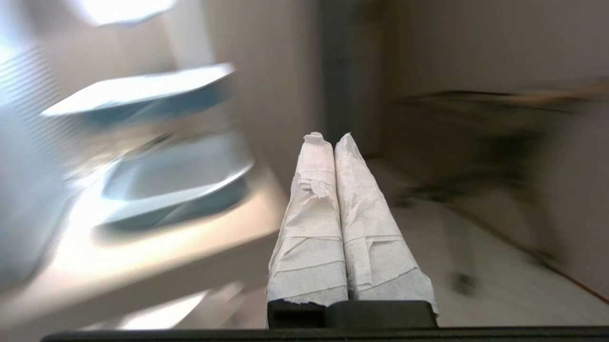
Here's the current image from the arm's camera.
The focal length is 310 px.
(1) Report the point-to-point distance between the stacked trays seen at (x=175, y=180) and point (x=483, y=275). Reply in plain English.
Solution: The distance is about 5.0 feet.
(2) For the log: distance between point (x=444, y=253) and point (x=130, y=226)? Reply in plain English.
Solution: Around 5.2 feet, point to point.
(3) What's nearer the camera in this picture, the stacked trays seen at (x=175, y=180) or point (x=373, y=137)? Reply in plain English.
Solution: The stacked trays seen at (x=175, y=180) is nearer.
